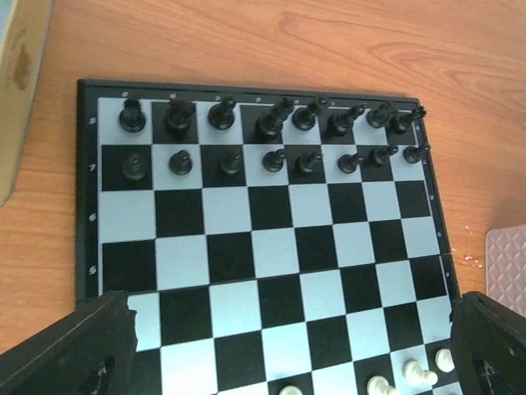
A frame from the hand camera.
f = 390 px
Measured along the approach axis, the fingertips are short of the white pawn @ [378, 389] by 4.2 inches.
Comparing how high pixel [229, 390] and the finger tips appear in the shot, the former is lower.
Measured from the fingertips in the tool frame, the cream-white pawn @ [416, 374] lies 3.5 inches to the right, 6.8 inches down and 4.7 inches forward.
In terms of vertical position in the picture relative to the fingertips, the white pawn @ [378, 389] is further down.
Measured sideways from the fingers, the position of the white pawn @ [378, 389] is 2.3 inches to the right.
